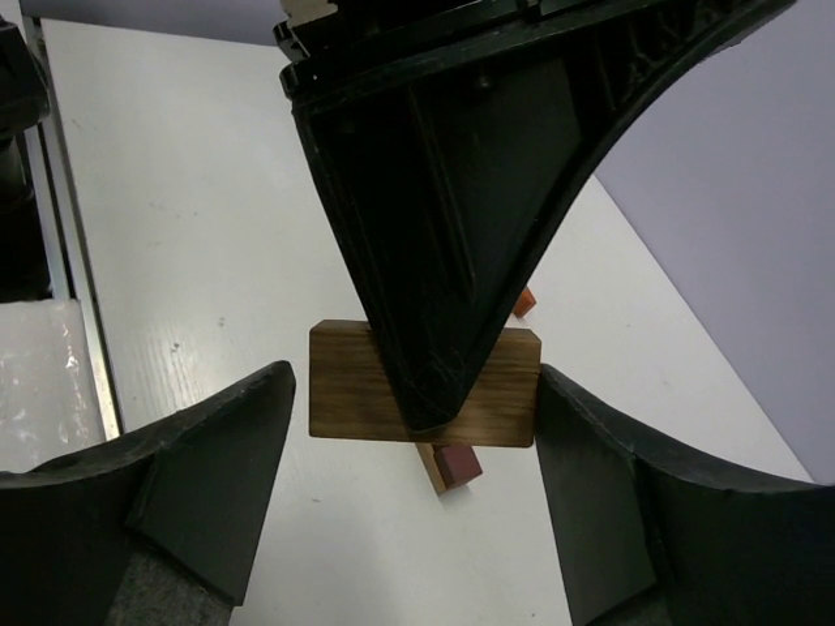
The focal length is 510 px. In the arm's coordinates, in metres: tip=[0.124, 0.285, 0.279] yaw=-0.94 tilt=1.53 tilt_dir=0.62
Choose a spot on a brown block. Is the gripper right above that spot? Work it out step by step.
Brown block: pixel (352, 401)
Spot straight below the gripper: (408, 375)
Gap right in the image ≈ -0.016 m
Gap up in the image ≈ -0.013 m
Image right, in the arm's axes = (cos(yaw), sin(yaw)) = (cos(-0.94), sin(-0.94)) = (0.590, -0.808)
Image up, in the arm's axes = (-sin(yaw), cos(yaw)) = (0.808, 0.590)
Move = gap right * image right + gap up * image up = -0.016 * (0.590, -0.808) + (-0.013) * (0.808, 0.590) = (-0.020, 0.005) m
Goal = tip + move = (0.124, 0.285) + (-0.020, 0.005) = (0.104, 0.290) m
Distance to move = sqrt((-0.020)^2 + 0.005^2) = 0.021 m
Lined up (within 0.02 m)? 0.021 >= 0.02, so no
